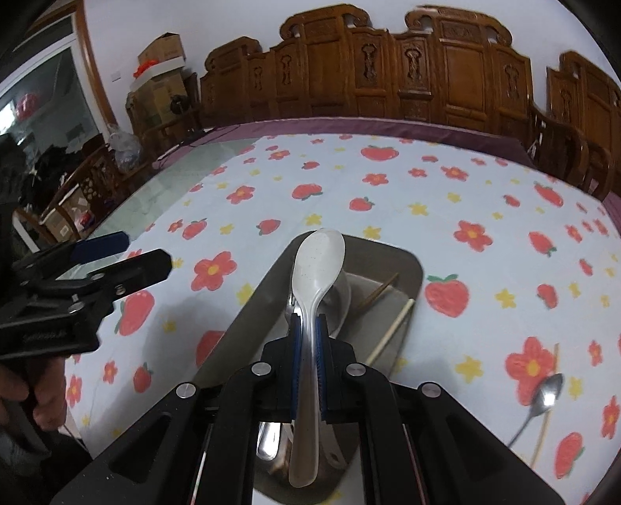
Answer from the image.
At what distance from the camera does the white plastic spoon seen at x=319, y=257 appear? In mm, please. 144
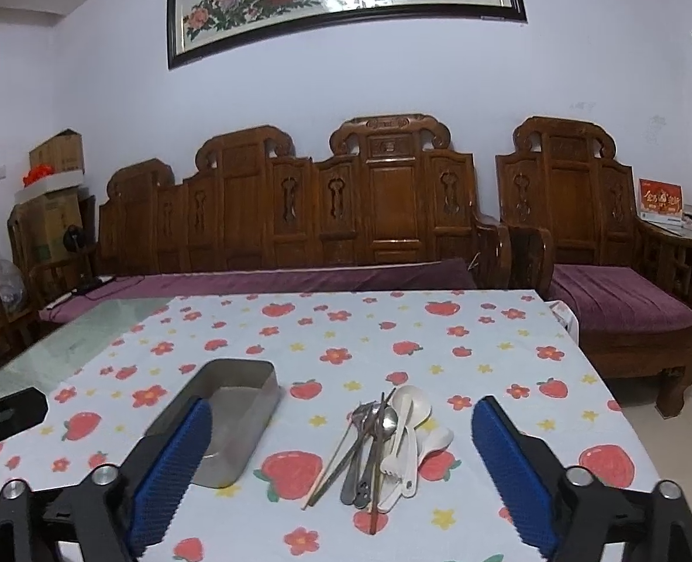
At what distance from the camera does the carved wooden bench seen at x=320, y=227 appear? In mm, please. 1584
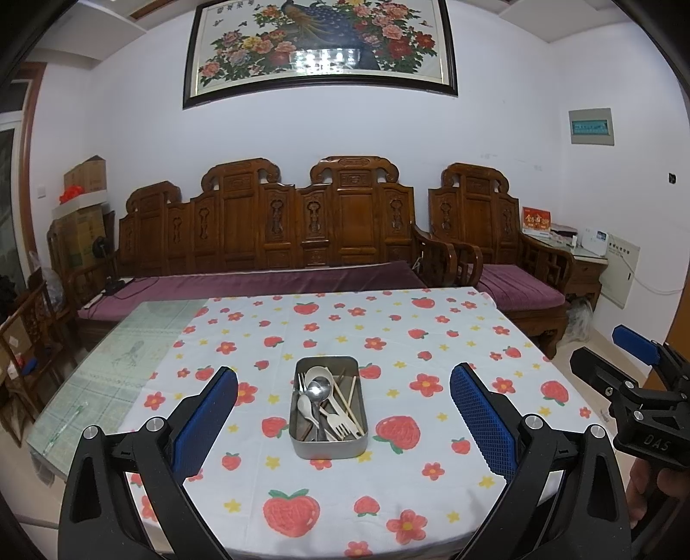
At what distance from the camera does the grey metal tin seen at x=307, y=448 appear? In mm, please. 352
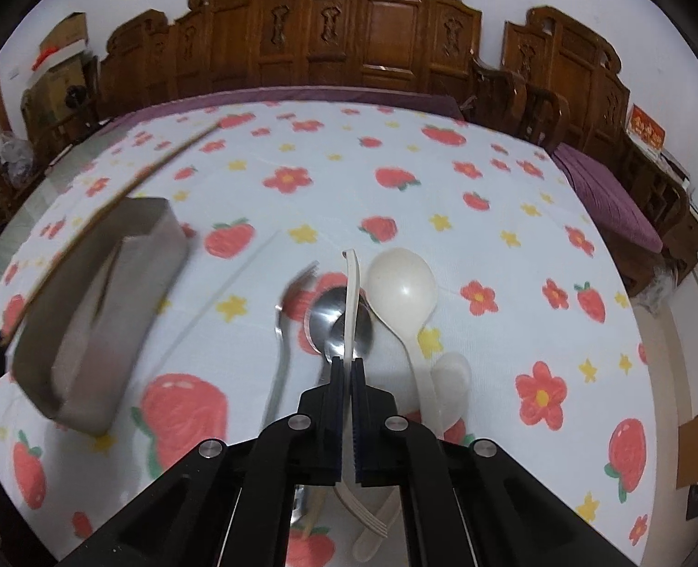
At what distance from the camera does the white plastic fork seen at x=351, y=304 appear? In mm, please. 143
